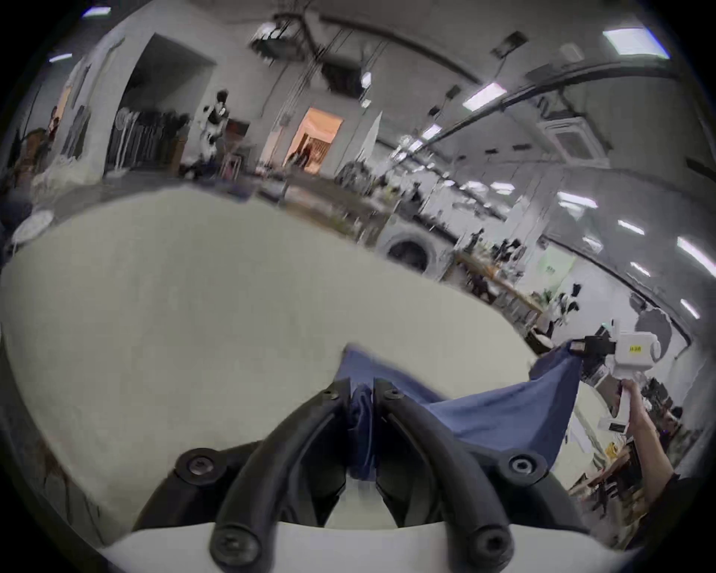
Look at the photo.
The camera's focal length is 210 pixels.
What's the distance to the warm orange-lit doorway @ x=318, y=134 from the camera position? Looks like 205.0in.
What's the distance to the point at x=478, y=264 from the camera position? Looks like 65.8in.
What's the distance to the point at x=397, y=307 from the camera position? Looks like 26.9in.
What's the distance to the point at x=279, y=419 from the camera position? Looks like 9.4in.
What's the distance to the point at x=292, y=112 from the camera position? Looks like 183.3in.
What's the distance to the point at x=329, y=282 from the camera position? Looks like 23.9in.
